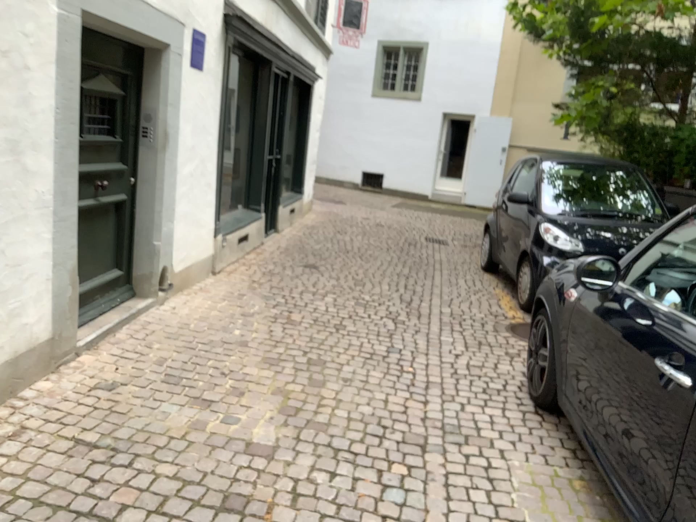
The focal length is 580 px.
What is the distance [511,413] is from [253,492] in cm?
165

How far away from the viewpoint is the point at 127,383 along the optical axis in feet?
10.1

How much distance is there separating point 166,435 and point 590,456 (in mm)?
2044

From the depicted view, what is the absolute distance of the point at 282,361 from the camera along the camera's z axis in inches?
144

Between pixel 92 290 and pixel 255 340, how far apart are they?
1100mm

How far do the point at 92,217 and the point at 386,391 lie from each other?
2.14 meters

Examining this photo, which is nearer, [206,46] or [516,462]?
[516,462]

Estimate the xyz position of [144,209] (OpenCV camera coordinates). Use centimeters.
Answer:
(-145, -38, 425)

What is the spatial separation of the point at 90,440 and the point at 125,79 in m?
2.45

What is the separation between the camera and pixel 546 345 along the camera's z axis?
3.36m

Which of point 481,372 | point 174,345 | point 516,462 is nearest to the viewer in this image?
point 516,462

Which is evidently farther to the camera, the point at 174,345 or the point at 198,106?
the point at 198,106

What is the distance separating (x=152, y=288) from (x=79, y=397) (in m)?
1.68

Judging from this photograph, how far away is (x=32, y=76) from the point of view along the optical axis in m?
2.66

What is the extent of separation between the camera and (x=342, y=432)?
289 centimetres

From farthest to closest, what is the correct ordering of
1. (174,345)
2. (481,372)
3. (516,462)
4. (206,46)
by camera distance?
(206,46) → (481,372) → (174,345) → (516,462)

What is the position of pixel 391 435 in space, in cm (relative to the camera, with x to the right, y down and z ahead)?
(25, 88, 294)

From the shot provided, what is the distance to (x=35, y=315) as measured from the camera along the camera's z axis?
2912 mm

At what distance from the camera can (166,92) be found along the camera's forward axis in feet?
13.9

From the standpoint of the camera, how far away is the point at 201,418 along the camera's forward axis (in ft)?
9.27

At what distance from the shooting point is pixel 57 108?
2.88 meters

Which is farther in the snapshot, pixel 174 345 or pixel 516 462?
pixel 174 345

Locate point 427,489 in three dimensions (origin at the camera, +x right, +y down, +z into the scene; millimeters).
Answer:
(364, 982, 2510)
